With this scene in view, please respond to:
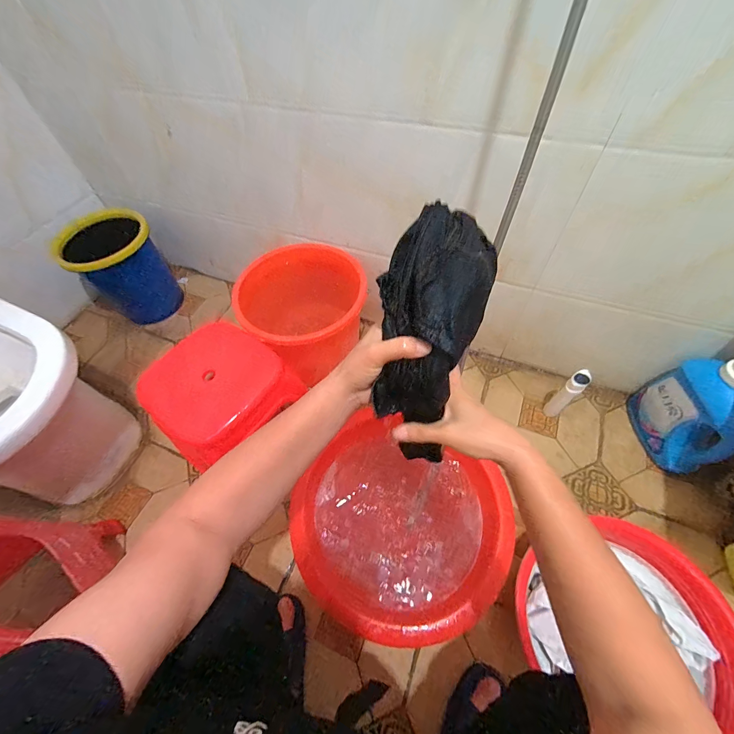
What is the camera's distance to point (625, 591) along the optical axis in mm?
258

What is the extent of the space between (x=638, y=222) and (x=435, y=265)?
0.526 m

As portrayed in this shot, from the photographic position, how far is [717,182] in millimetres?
500

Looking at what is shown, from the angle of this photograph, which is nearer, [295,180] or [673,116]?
[673,116]

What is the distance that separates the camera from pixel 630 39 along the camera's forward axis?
0.413 meters

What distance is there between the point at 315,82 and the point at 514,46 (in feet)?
1.097

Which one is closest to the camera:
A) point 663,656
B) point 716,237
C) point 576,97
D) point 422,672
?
point 663,656

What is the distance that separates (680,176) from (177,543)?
0.831 metres

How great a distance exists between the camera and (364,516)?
0.705 m

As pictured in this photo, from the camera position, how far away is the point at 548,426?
853 millimetres

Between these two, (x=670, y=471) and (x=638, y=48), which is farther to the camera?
(x=670, y=471)

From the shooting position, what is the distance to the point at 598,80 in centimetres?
45.2

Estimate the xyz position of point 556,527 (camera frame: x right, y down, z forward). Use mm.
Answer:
(168, 143, 292)

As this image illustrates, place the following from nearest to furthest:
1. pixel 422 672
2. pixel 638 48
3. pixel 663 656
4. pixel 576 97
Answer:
pixel 663 656 → pixel 638 48 → pixel 576 97 → pixel 422 672

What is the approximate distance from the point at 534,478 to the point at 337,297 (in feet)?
2.121

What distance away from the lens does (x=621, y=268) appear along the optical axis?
65.4cm

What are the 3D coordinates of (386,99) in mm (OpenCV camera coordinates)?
(34, -461, 565)

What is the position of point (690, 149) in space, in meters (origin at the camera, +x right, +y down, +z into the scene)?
(0.476, -0.320, 0.482)

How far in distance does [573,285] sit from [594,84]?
1.190ft

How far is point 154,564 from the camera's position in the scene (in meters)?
0.274

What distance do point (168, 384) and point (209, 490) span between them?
41.4 centimetres

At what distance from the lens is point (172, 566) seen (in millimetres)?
282

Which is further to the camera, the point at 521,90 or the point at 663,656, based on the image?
the point at 521,90
